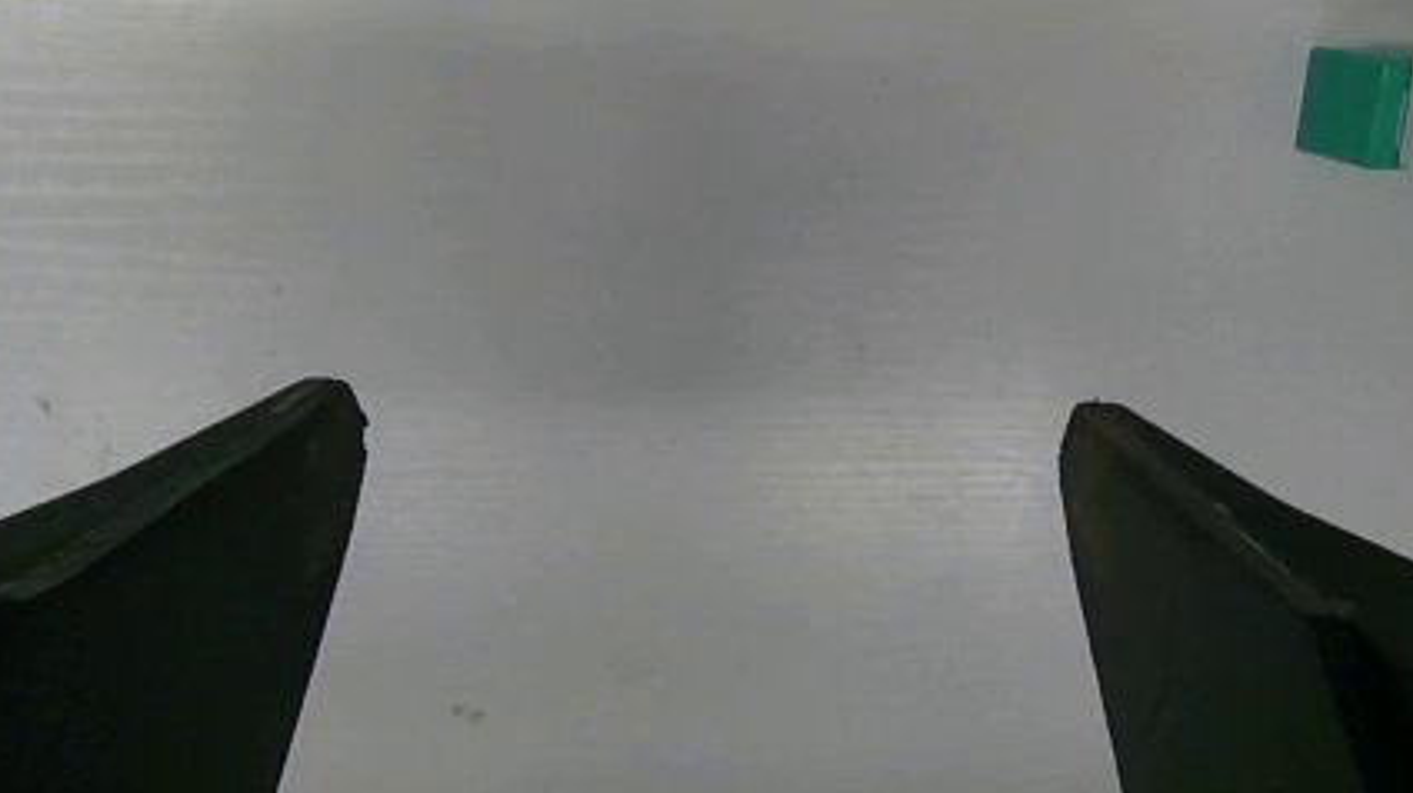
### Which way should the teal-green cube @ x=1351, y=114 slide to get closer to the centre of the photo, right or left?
left

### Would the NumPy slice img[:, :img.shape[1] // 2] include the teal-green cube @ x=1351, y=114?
no

